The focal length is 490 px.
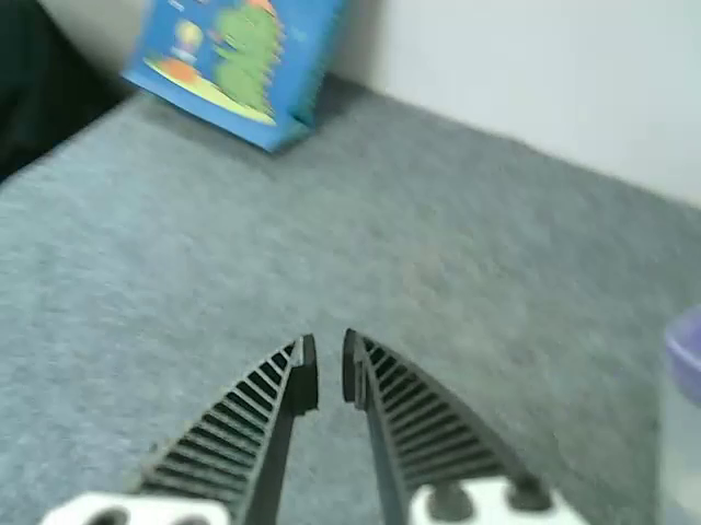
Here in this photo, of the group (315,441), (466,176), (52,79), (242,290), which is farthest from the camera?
(52,79)

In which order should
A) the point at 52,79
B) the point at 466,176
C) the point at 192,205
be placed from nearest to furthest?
the point at 192,205
the point at 466,176
the point at 52,79

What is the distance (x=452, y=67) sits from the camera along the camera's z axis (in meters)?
0.51

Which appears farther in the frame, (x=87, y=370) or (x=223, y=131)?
(x=223, y=131)

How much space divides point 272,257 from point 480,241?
184mm

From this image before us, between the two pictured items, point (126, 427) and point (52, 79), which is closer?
point (126, 427)

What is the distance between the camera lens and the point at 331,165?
49.0 centimetres

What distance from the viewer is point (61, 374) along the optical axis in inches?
13.75

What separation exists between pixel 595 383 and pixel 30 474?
0.39 meters

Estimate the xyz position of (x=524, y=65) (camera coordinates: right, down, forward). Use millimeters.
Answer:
(167, -189, 472)

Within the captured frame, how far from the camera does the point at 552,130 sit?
0.50 metres

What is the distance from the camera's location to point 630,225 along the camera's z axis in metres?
0.46

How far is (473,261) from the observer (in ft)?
1.39

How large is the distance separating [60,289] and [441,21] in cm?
41.9

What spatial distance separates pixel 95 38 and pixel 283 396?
0.74 metres

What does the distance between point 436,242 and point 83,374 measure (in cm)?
29.4

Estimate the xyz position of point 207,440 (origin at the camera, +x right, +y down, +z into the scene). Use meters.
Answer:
(-0.026, 0.032, 0.090)

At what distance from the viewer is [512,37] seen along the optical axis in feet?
1.51

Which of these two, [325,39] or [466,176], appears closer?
[325,39]

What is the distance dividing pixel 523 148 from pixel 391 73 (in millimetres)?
164

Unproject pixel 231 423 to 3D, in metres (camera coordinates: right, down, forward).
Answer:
(-0.022, 0.031, 0.094)

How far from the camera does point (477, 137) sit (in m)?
0.53

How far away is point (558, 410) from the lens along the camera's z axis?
349 millimetres
